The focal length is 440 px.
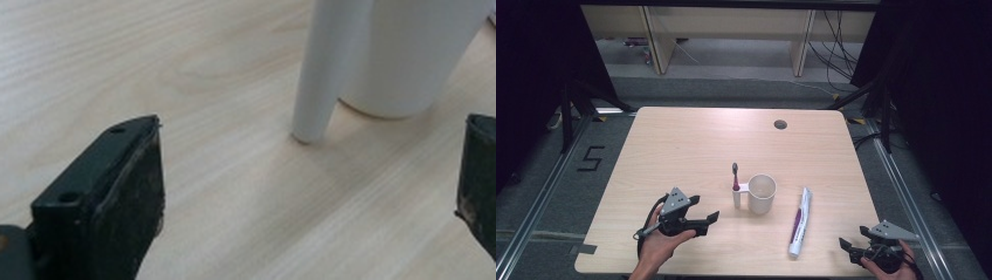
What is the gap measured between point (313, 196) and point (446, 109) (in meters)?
0.105

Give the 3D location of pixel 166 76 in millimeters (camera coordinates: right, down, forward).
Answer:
(-44, -35, 242)

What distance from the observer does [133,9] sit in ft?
0.907

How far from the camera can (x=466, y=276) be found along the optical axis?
18.7cm

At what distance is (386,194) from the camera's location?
209 mm

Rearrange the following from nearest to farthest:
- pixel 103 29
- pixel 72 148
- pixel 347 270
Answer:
1. pixel 347 270
2. pixel 72 148
3. pixel 103 29

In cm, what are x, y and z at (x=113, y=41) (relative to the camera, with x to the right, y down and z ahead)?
(-7.6, -5.6, 25.5)

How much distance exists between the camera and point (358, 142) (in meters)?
0.227

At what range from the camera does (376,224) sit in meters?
0.199

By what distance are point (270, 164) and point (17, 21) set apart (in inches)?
6.65

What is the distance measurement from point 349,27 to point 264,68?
10.0 cm

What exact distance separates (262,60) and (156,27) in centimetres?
6.7

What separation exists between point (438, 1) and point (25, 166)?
0.188 meters

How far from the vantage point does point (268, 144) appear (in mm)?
221

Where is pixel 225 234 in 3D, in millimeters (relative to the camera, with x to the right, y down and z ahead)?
(-9, 39, 189)

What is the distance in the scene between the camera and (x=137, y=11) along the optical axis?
0.276 m

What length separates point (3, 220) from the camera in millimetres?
184

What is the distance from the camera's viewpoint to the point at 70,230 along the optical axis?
67 millimetres

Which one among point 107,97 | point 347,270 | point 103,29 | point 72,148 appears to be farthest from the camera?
point 103,29

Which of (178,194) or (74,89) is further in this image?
(74,89)

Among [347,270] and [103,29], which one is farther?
[103,29]
